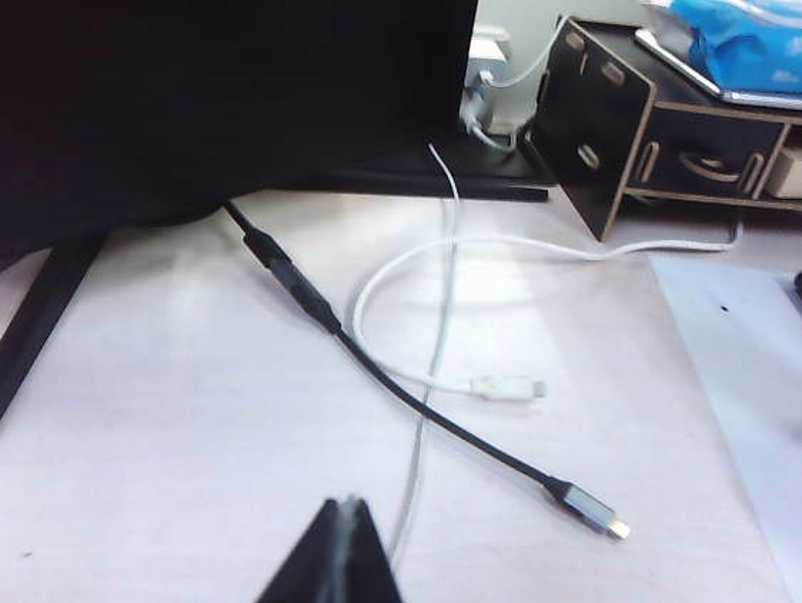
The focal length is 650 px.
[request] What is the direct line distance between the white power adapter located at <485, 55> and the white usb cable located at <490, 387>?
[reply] Around 13.4 inches
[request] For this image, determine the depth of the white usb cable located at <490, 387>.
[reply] Around 13.1 inches
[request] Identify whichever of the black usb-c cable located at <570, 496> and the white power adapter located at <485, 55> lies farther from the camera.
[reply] The white power adapter
